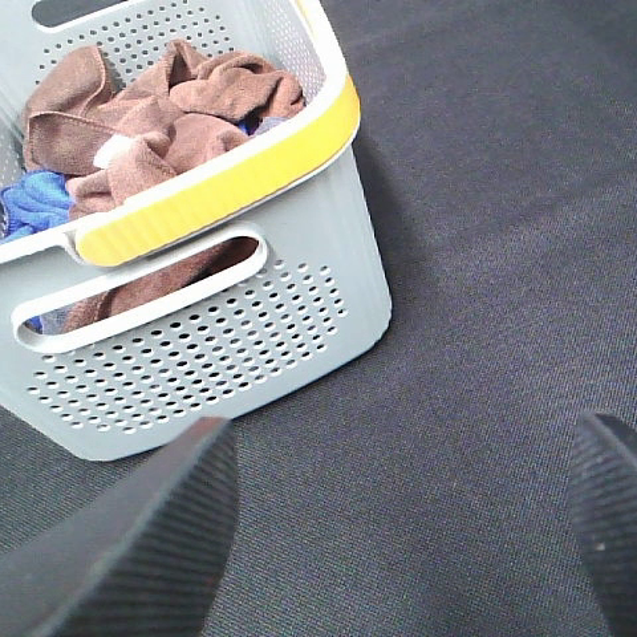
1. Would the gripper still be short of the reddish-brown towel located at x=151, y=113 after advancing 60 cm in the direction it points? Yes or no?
No
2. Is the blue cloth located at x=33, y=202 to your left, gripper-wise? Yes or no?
Yes
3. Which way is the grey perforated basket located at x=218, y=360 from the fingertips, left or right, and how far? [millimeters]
left by 101
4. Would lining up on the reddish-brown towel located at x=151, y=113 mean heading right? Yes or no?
No
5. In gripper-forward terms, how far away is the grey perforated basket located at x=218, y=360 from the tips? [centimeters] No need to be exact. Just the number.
24
